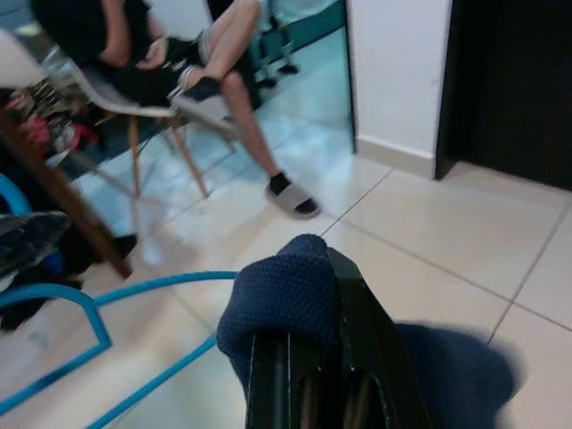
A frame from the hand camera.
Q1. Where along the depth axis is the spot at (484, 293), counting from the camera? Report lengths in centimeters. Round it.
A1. Approximately 90cm.

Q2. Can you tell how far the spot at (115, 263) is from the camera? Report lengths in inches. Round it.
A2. Roughly 45in.

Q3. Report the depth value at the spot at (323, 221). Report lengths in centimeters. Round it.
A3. 118cm from the camera.

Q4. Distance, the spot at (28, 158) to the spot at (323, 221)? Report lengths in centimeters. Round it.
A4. Best guess: 83cm.

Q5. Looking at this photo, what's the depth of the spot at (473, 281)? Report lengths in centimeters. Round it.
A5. 93cm from the camera.

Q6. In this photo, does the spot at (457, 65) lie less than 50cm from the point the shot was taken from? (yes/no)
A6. no

